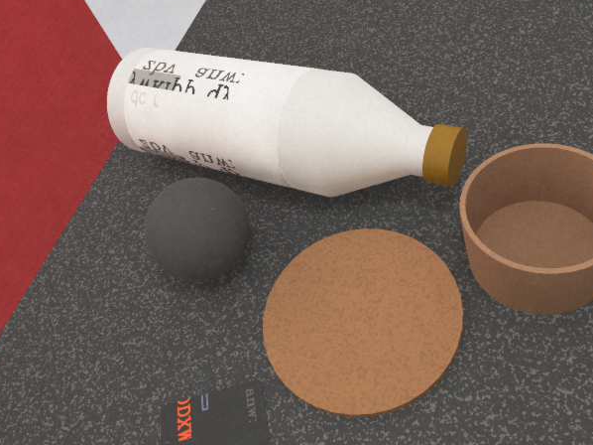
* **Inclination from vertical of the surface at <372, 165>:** 14 degrees
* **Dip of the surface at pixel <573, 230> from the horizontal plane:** 0 degrees
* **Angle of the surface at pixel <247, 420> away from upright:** 90 degrees
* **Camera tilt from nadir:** 39 degrees
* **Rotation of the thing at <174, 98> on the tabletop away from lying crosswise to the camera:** 27 degrees
